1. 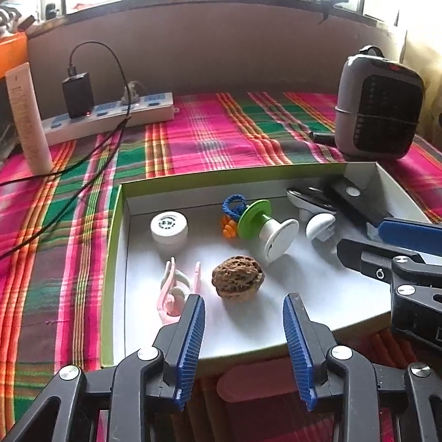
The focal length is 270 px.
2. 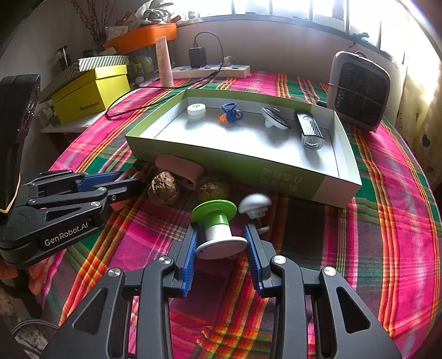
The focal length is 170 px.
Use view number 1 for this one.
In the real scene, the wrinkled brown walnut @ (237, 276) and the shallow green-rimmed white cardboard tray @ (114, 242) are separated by 8 centimetres, point to point.
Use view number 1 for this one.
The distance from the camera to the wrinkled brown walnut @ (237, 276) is 15 centimetres.
